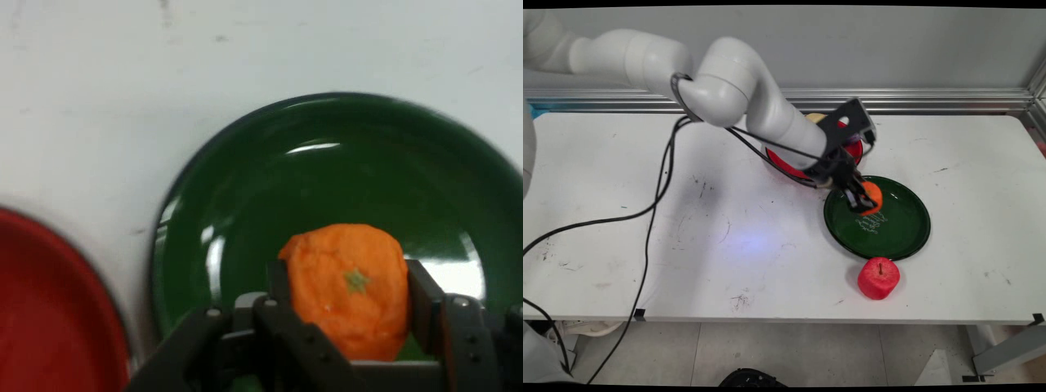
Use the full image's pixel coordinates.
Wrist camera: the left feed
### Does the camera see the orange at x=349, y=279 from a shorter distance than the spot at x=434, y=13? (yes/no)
Yes

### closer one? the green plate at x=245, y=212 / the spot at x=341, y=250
The spot at x=341, y=250 is in front.

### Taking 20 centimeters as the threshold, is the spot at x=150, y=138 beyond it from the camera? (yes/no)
Yes

